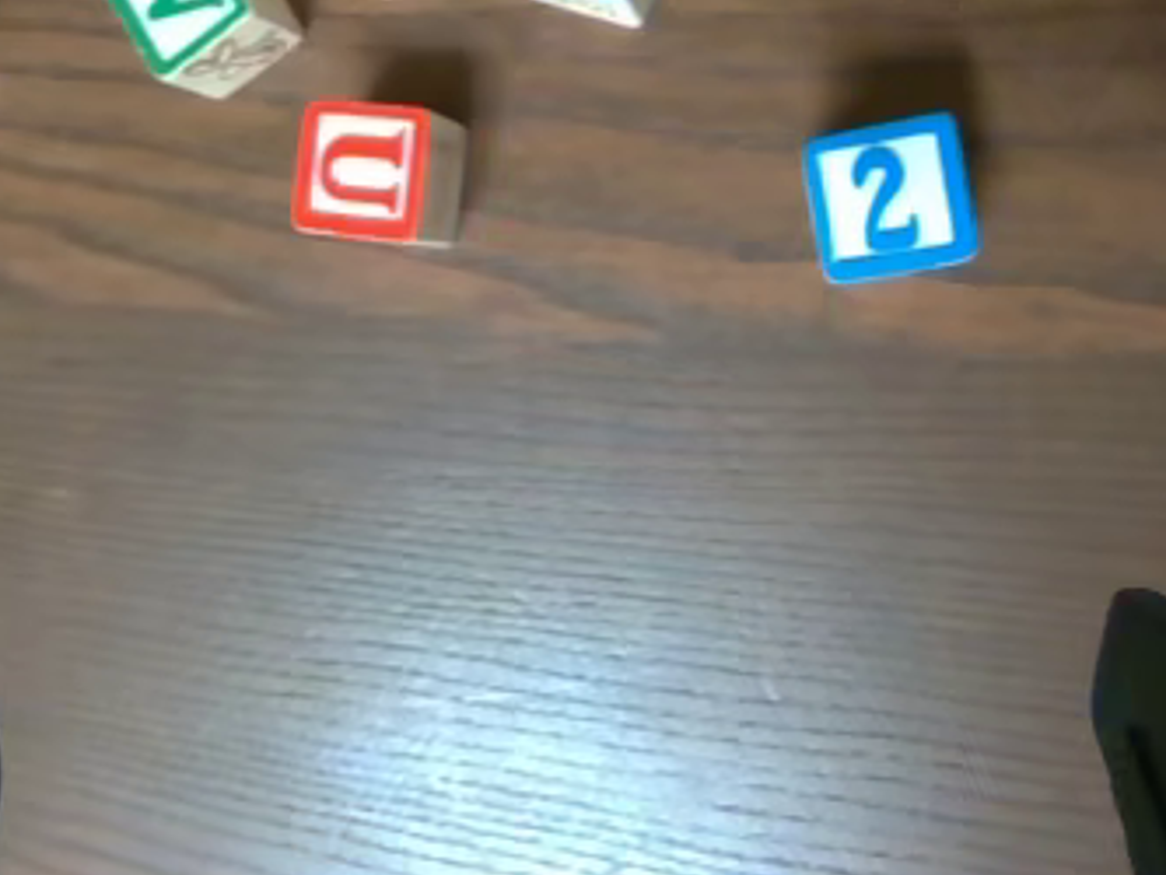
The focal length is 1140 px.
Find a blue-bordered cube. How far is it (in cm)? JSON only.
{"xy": [891, 194], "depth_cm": 22.7}
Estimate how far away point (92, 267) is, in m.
0.31
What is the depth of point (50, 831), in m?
0.31
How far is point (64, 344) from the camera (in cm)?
31.0
